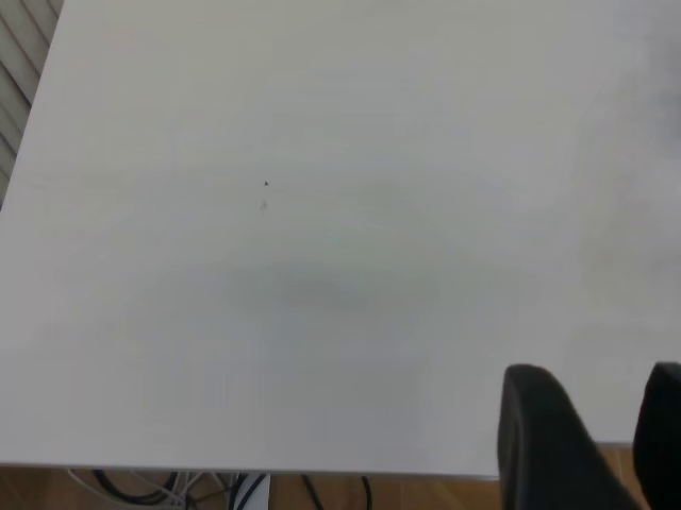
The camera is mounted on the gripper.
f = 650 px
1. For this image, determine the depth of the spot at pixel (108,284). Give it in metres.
0.519 metres
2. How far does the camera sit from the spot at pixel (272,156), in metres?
0.567 metres
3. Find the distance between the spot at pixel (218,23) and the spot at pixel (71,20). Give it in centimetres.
14.4 centimetres
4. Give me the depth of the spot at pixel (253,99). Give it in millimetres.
594 millimetres
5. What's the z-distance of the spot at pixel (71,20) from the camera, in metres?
0.639 metres
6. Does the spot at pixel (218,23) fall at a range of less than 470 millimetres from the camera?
no
